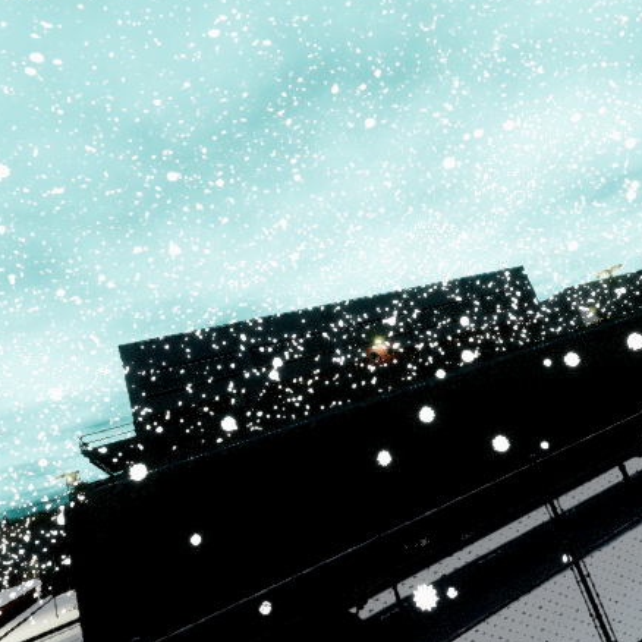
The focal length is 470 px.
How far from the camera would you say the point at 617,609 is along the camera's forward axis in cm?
567

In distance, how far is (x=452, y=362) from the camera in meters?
43.8

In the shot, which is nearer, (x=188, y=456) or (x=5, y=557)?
(x=188, y=456)

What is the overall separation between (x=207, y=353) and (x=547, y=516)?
29894 millimetres

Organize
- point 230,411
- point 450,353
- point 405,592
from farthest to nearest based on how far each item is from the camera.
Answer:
point 450,353, point 230,411, point 405,592

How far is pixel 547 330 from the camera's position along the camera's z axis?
4843 cm

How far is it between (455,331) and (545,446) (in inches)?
1540

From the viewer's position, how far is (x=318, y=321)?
41354 mm

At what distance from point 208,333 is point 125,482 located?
31.8 m

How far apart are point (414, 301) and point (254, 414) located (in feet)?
61.2

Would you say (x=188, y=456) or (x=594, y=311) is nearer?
(x=188, y=456)

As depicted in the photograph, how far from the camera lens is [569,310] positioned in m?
75.0

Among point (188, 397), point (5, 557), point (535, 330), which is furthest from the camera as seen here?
point (5, 557)

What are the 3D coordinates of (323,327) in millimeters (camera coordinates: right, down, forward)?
(356, 627, 41267)

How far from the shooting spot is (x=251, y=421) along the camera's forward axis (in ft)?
121

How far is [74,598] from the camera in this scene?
98.6 feet

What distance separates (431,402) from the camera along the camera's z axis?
28.5ft

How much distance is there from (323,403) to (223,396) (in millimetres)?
7916

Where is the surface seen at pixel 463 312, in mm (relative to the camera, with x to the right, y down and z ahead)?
(14635, -742, 46419)

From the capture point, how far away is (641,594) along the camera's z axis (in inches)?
227

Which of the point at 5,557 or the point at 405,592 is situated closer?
the point at 405,592

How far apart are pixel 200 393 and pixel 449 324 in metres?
23.9

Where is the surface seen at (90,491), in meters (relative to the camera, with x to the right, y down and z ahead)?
(-3.16, 2.37, 6.92)
